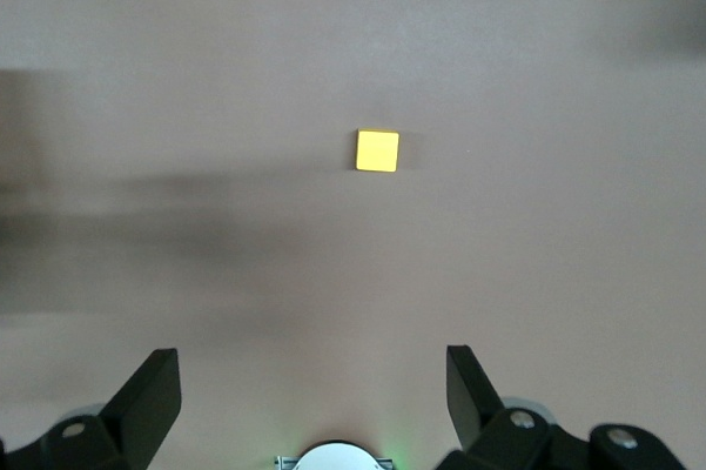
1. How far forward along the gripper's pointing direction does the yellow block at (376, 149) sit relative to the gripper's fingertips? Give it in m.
0.418 m
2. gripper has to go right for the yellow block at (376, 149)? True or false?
true
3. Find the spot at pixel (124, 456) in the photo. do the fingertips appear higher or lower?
higher
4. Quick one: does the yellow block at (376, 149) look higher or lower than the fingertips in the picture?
higher
